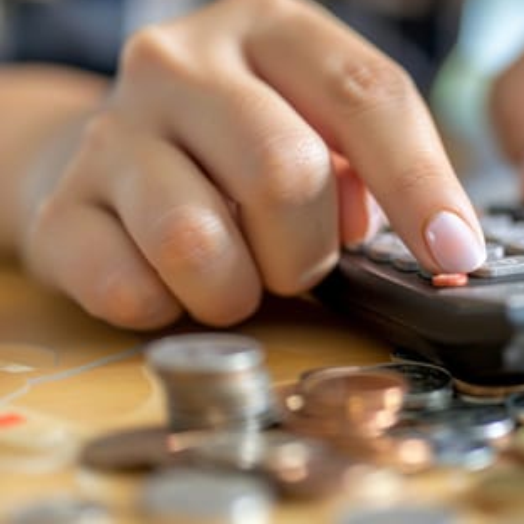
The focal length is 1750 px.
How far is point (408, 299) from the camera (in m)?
0.359
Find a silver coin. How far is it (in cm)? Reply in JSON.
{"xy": [205, 353], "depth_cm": 32.1}
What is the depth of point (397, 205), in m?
0.380
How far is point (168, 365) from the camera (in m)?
0.313
